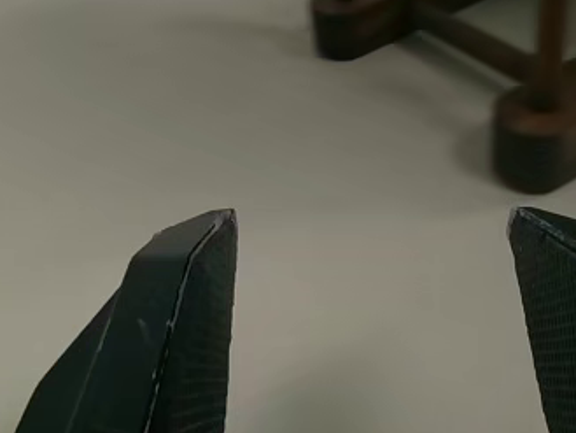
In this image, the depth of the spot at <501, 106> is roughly 18.4 centimeters.
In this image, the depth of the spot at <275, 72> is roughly 25.0 centimeters.
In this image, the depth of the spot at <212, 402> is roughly 8.2 centimeters.
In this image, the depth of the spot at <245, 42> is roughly 26.8 centimeters.
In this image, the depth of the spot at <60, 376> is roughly 6.8 centimeters.
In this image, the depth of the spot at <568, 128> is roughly 17.6 centimeters.
